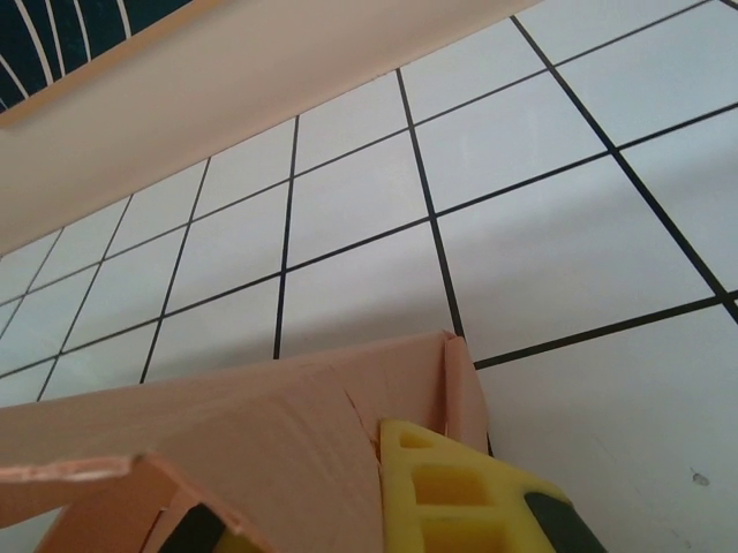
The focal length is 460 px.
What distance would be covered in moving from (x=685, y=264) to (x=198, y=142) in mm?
441

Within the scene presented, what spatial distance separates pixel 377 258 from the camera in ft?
0.857

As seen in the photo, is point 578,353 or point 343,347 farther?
point 343,347

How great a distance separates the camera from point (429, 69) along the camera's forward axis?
0.370 metres

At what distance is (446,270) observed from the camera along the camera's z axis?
9.25 inches

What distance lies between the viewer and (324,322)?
0.817 feet

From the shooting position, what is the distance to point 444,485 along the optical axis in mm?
71

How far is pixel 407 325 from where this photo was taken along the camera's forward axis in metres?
0.224

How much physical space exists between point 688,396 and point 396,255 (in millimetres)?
149

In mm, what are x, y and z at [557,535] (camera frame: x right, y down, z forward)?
(23, 31, 55)

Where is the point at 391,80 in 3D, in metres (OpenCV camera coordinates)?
(0.019, -0.171, 0.386)

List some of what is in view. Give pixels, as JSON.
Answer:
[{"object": "paper box", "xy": [231, 426]}]

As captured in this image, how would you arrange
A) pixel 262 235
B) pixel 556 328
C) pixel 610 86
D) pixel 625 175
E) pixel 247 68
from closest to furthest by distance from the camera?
pixel 556 328 < pixel 625 175 < pixel 610 86 < pixel 262 235 < pixel 247 68

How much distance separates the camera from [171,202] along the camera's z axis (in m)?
0.423

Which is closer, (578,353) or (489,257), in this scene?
(578,353)

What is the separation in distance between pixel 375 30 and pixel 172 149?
0.241 metres

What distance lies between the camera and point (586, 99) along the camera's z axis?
10.58 inches

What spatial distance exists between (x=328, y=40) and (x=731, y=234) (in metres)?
0.349
